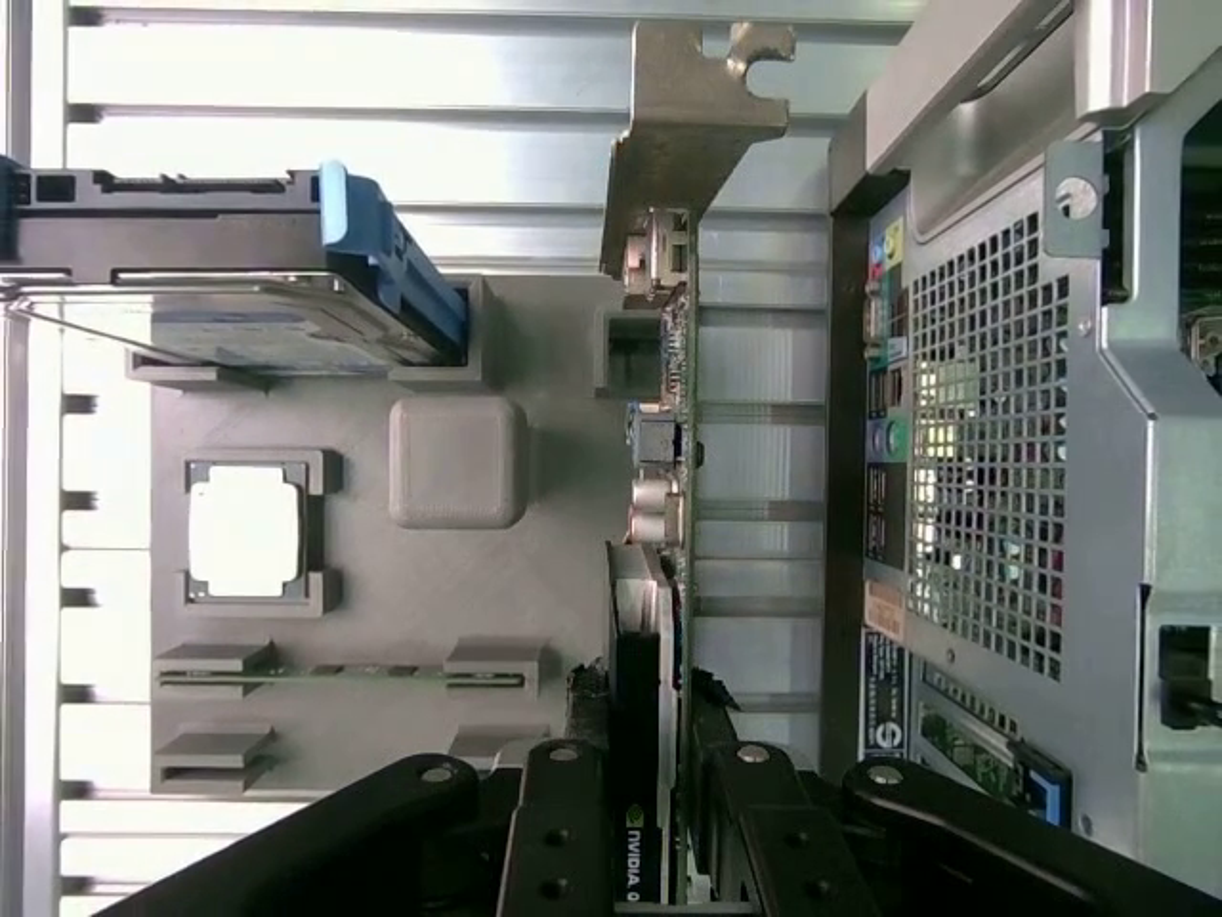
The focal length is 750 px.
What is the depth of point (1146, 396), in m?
0.146
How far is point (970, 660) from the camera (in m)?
0.211
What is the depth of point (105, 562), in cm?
30.9
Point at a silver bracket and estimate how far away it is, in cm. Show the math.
Position in the image: (1075, 182)
Edges: (1074, 142), (1074, 256)
Size in pixels = 256 − 142 = 114 px
Actual size ≈ 2.4 cm
Distance from the camera = focal length × actual size / size in pixels = 750 × 2.4 / 114 = 15.8 cm
